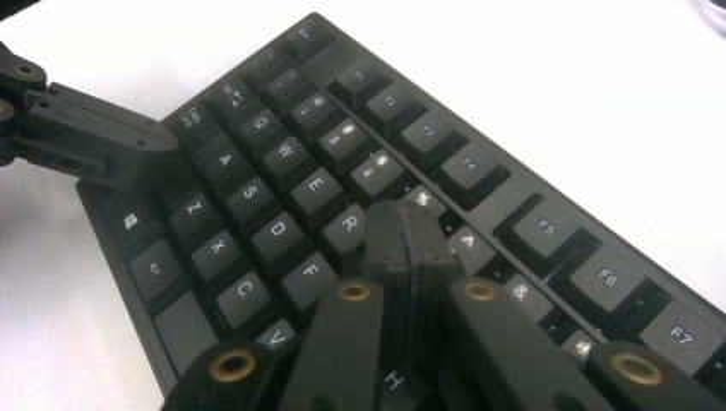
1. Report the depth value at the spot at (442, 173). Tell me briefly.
Roughly 4.6 inches from the viewpoint.
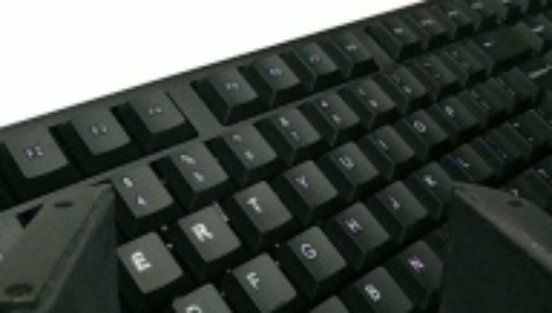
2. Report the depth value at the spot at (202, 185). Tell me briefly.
Roughly 6.7 inches from the viewpoint.
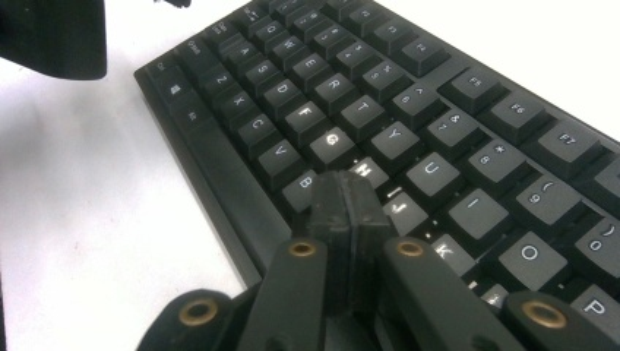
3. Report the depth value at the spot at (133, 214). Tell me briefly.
Roughly 5.8 inches from the viewpoint.
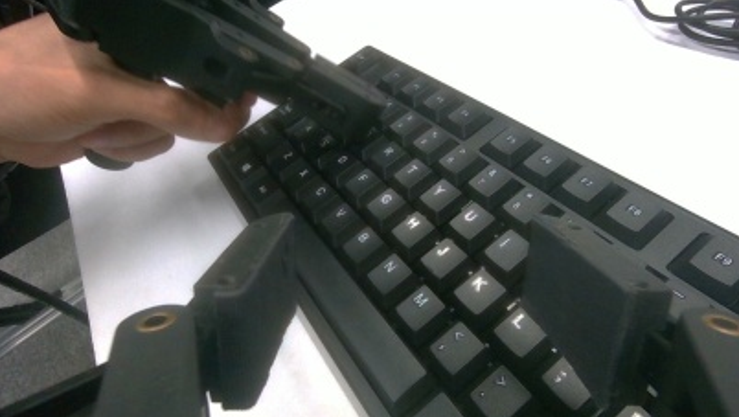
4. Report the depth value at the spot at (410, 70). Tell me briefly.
Roughly 9.1 inches from the viewpoint.
